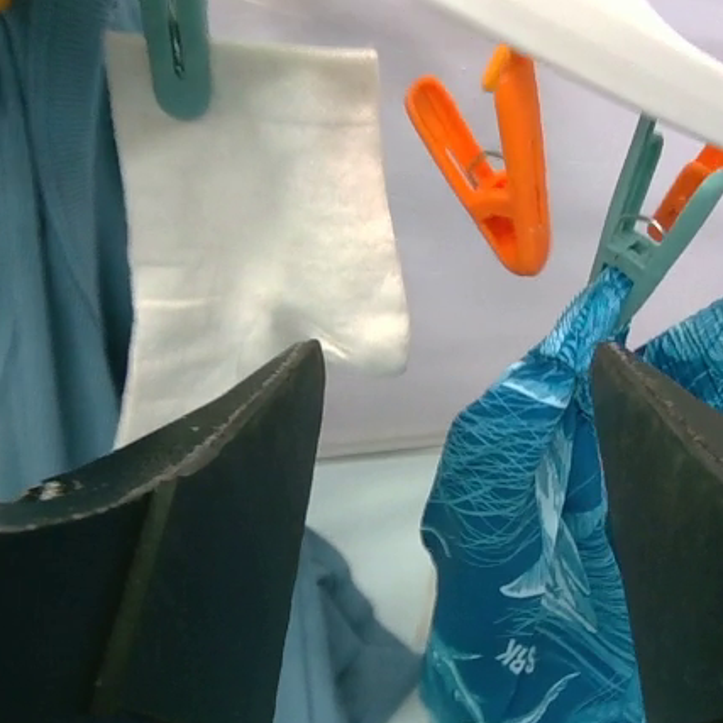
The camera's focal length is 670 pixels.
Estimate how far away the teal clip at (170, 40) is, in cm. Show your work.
True span ~ 1.3 cm
Endpoints: (146, 42), (207, 39)
Span in pixels = sqrt((207 - 146)**2 + (42 - 39)**2) = 61 px
Depth = focal length * true span / span in pixels = 670 * 1.3 / 61 = 14.3 cm
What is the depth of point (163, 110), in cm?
15.6
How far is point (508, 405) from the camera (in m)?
0.178
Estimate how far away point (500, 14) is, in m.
0.139
